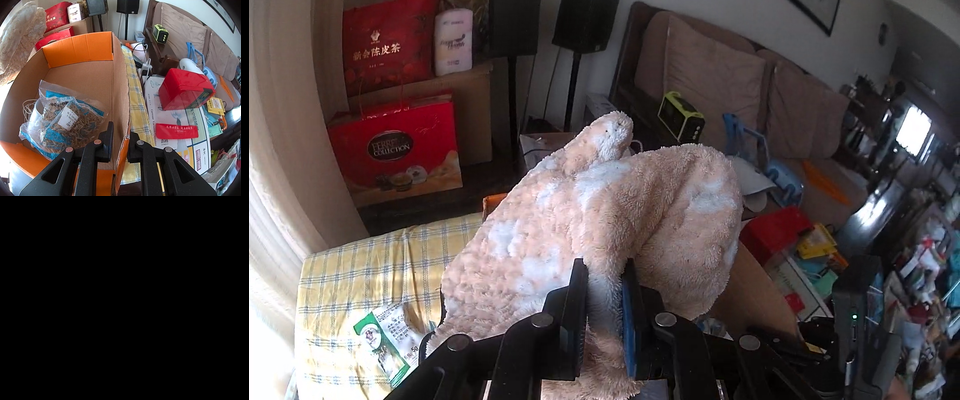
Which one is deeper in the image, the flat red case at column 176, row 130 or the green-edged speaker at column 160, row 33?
Between the green-edged speaker at column 160, row 33 and the flat red case at column 176, row 130, the greater distance from the camera belongs to the green-edged speaker.
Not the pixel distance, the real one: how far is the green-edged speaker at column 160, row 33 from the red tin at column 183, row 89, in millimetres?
The red tin at column 183, row 89 lies at a distance from the green-edged speaker at column 160, row 33 of about 375 millimeters.
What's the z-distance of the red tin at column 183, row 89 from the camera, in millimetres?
From the lens, the red tin at column 183, row 89 is about 183 millimeters away.
